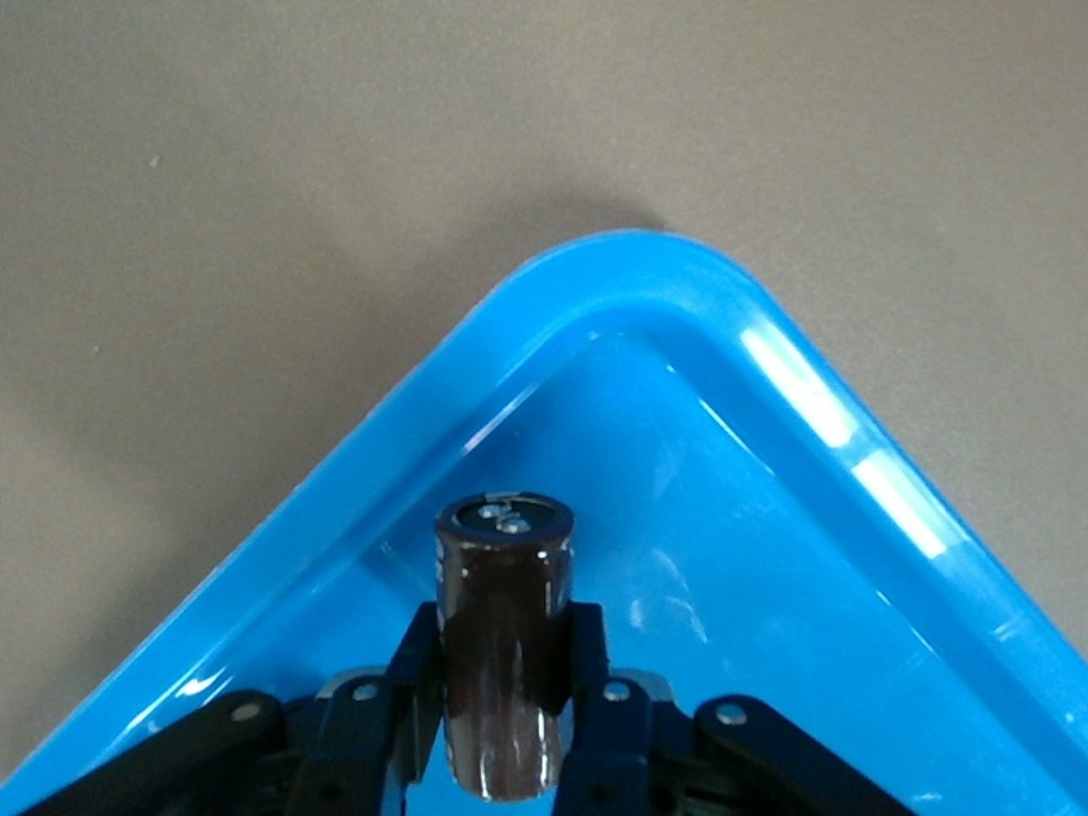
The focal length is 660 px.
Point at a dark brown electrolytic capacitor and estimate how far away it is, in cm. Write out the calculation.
Position in the image: (500, 629)
Opposite edges: (441, 647), (568, 647)
Size in the image = 568 - 441 = 127 px
Actual size ~ 2.7 cm
Distance from the camera = focal length * actual size / size in the image = 660 * 2.7 / 127 = 14.0 cm
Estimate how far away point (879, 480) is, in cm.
13.6
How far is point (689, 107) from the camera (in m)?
0.146
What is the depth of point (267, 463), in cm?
17.4
